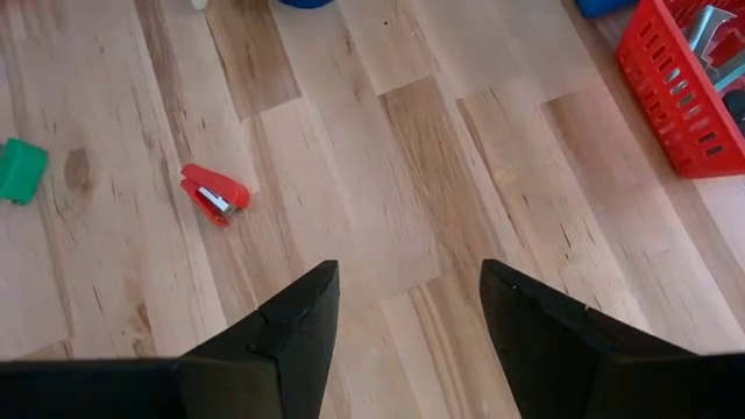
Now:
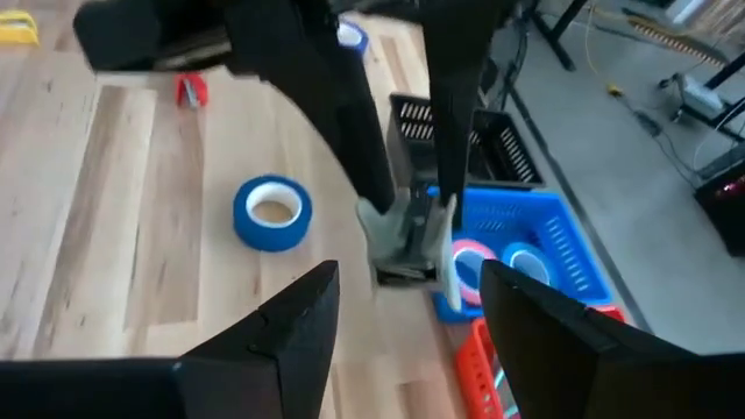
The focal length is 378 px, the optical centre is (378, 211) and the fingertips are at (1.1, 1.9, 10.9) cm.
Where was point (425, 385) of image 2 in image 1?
[578, 98]
